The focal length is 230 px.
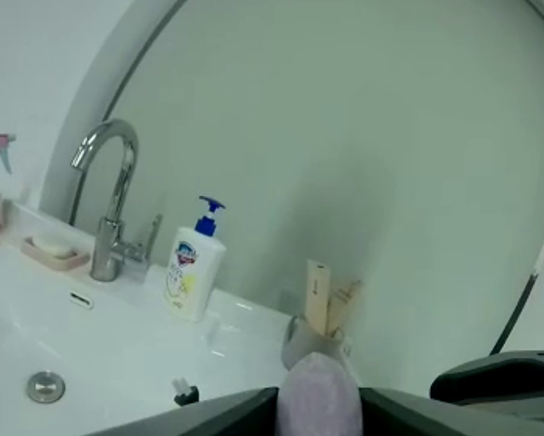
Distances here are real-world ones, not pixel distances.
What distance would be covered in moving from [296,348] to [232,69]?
2.167 ft

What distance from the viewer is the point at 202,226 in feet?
1.263

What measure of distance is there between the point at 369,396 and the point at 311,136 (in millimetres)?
589

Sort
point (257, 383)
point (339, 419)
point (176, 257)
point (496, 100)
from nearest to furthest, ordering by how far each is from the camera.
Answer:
point (339, 419) → point (257, 383) → point (176, 257) → point (496, 100)

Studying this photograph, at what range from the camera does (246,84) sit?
590 mm

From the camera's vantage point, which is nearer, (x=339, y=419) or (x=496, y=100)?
(x=339, y=419)

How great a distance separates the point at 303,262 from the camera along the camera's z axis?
1.920ft

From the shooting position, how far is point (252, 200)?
0.587m

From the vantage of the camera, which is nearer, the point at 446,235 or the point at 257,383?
the point at 257,383

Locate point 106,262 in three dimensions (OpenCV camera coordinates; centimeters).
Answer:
(-30.4, 6.6, 39.4)

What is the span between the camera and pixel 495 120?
0.588 meters

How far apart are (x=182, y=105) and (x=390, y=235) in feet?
2.096

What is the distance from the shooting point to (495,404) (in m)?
0.067

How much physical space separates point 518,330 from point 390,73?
1.107 metres

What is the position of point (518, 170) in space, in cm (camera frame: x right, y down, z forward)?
(86.4, -23.4, 58.9)

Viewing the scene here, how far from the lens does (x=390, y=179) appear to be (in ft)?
1.929

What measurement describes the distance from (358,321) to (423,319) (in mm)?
236

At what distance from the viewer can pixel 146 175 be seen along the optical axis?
590 millimetres

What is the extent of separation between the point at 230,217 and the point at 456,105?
74.7 cm

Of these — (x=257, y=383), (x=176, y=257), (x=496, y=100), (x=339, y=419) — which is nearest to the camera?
(x=339, y=419)

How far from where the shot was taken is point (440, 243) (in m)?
0.591

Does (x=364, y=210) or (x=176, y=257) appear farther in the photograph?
(x=364, y=210)

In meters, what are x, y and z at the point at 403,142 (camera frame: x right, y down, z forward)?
(0.347, -0.222, 0.588)
